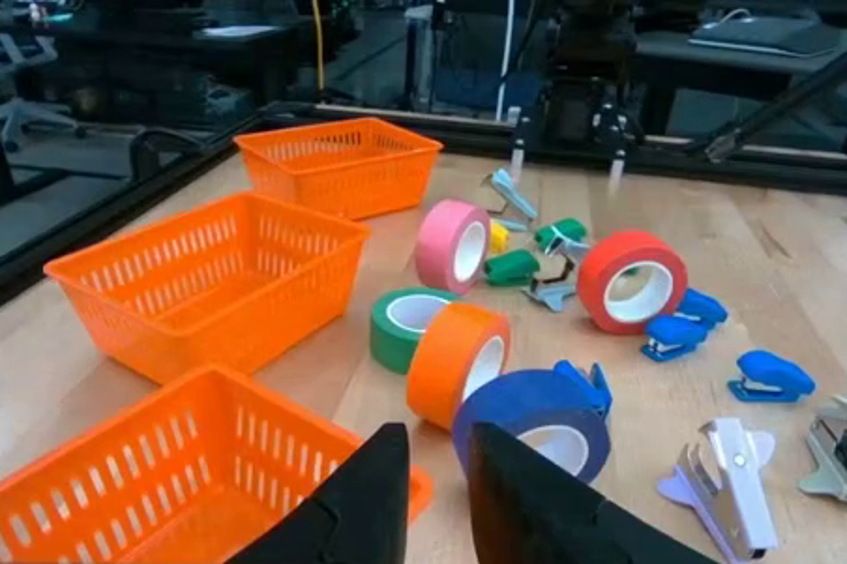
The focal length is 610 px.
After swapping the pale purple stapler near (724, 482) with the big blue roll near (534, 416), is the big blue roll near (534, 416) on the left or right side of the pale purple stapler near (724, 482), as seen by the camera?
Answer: right
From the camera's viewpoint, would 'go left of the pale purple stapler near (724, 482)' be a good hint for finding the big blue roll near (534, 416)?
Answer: yes
